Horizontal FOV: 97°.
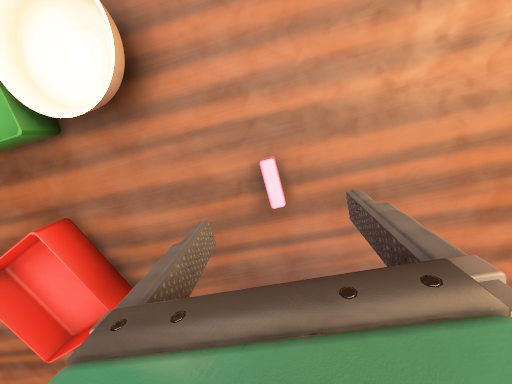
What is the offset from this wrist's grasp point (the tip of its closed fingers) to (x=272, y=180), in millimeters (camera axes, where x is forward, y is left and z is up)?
(77, -2, 36)

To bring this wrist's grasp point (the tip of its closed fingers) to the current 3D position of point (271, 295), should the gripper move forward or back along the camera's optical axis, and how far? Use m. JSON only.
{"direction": "back", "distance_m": 0.116}

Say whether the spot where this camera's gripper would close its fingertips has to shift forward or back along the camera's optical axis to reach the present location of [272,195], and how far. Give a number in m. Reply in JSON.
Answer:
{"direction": "forward", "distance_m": 0.082}

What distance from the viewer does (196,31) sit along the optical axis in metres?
0.248

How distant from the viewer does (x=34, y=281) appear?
361 mm

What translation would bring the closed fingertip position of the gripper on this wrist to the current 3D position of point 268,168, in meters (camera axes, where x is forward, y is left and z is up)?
(0.073, 0.003, 0.049)

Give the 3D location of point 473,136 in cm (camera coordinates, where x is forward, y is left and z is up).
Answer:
(25.1, -24.0, 6.1)

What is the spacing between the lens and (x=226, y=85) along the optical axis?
26.0 cm

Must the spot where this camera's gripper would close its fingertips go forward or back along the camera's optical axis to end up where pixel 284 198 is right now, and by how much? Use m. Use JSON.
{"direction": "forward", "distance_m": 0.087}

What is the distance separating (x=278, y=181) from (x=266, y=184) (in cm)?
1.4

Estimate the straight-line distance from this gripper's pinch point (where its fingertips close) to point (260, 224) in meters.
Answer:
0.121

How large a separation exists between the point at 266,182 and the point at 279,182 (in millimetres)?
15

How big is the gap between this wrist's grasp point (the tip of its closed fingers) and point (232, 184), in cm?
12.2

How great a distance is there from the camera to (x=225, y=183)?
29.1cm

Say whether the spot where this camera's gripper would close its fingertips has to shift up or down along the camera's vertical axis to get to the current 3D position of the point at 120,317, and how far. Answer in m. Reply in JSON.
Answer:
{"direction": "down", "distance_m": 0.019}

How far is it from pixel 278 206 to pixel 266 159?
5.7 centimetres

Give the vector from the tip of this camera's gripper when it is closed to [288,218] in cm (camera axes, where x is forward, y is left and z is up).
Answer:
(11.3, -2.5, -1.2)

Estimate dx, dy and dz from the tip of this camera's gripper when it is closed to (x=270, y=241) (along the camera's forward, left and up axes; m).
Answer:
(0.124, -0.002, -0.044)

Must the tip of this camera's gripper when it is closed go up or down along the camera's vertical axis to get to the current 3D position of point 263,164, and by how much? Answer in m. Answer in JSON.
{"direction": "up", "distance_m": 0.054}

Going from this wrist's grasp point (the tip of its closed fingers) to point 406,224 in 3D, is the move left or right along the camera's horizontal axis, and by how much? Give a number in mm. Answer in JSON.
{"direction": "right", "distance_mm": 53}
